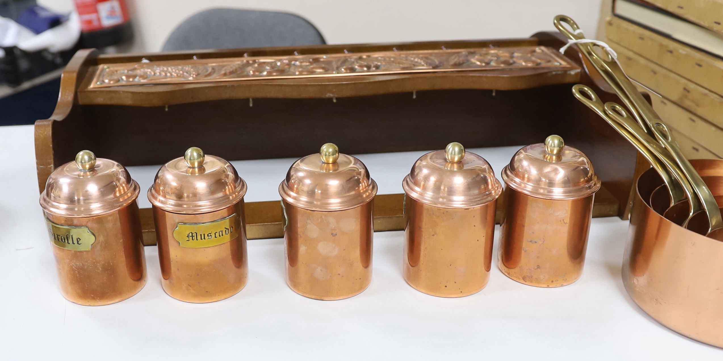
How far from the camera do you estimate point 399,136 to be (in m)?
1.08

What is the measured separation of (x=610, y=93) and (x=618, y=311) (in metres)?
0.33

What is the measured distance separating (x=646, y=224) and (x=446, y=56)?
490 mm

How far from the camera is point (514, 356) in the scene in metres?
0.62

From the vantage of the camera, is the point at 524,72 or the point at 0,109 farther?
the point at 0,109

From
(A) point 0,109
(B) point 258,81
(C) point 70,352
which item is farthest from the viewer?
(A) point 0,109

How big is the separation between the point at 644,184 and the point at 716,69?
0.47 metres

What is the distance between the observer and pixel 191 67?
96cm

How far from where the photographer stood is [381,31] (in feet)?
7.39

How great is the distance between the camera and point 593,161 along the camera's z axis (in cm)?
94

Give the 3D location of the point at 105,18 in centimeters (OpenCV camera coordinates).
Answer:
(-90, -57, 212)

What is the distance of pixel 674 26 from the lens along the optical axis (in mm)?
1161

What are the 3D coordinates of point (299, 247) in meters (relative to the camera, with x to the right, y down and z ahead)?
(-0.07, 0.08, 0.68)

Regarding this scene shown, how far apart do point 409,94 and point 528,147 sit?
1.22 feet

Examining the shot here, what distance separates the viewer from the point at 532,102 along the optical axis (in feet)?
3.54

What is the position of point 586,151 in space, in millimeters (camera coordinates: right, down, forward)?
(361, -46, 960)

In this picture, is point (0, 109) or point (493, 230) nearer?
point (493, 230)

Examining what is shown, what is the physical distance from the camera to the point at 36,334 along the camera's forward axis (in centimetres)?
65

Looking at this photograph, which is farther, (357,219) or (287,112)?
(287,112)

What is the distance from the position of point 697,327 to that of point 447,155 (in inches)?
12.2

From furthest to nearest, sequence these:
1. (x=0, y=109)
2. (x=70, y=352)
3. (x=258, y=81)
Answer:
(x=0, y=109) → (x=258, y=81) → (x=70, y=352)

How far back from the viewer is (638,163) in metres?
0.82

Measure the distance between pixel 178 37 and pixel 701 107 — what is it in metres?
1.13
